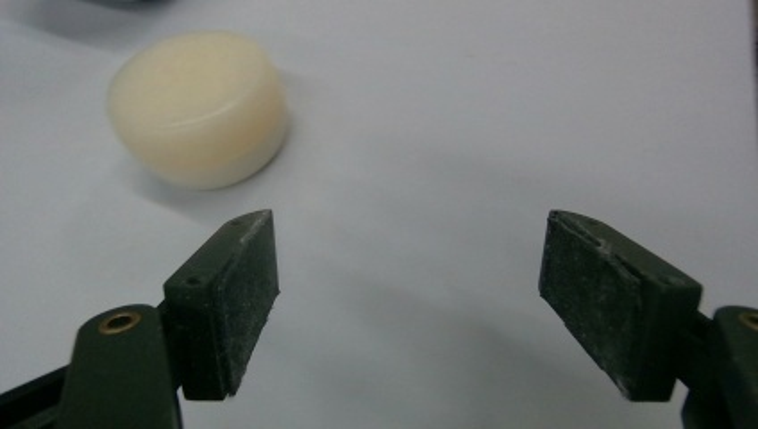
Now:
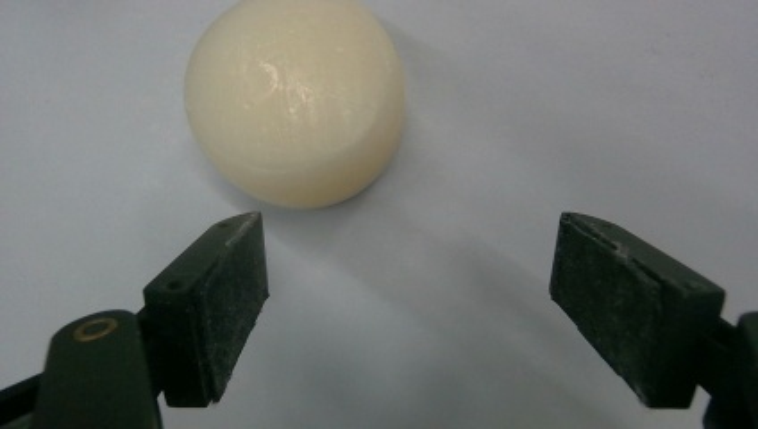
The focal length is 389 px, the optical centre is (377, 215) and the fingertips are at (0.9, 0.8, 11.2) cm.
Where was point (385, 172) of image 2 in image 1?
[278, 161]
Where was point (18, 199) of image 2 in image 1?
out of view
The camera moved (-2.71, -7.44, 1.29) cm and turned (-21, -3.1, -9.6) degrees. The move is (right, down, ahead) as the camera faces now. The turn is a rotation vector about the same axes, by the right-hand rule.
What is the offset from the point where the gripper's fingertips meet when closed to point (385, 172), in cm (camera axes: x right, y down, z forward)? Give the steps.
In image 1: (278, 161)
Lens distortion: small
With the camera's turn undone = (278, 161) rotated by (21, 3.1, 9.6) degrees = (313, -14)
Disparity in y = -14 - 172 = -186 px
Pixels from centre = -14 - 215 = -229 px
Depth = (focal length · move down - pixels from centre · move ahead) / disparity = (389 · (-7.44) - (-229) · 1.29) / (-186) = (-2894.16 - (-295.41)) / (-186) = -2598.75 / (-186) = 14.0 cm
Right of the camera = (x - centre x) · depth / focal length = (385 - 377) · 14.0 / 389 = 0.3 cm
Down from the camera = (y - centre y) · depth / focal length = (172 - 215) · 14.0 / 389 = -1.5 cm
Offset = (right, down, depth) - fingertips = (0.3, -1.5, 14.0) - (0.9, 0.8, 11.2) = (-0.6, -2.3, 2.8) cm
Is that point where the fingertips would close? no
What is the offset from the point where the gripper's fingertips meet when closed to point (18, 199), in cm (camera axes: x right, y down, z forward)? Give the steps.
In image 1: out of view, so can't triangulate
Depth ≈ 14.7 cm
Right of the camera = (x - centre x) · depth / focal length = (18 - 377) · 14.7 / 389 = -13.6 cm
Down from the camera = (y - centre y) · depth / focal length = (199 - 215) · 14.7 / 389 = -0.6 cm
Offset = (right, down, depth) - fingertips = (-13.6, -0.6, 14.7) - (0.9, 0.8, 11.2) = (-14.5, -1.4, 3.5) cm
Is that point where the fingertips would close? no
